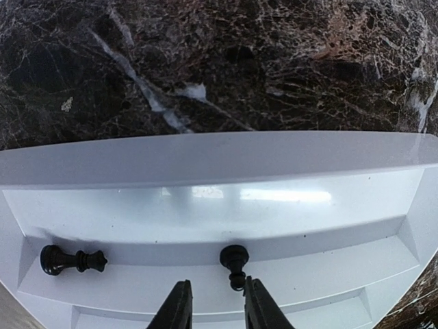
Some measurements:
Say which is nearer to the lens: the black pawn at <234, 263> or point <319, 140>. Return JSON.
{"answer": "point <319, 140>"}
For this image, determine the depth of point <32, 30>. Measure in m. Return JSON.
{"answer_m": 0.066}
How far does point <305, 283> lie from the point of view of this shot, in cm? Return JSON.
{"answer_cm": 11.1}
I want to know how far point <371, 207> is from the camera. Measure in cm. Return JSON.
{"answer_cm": 11.5}
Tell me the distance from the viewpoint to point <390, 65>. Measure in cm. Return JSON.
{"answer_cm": 8.0}
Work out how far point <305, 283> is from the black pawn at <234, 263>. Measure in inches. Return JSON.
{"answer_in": 1.6}
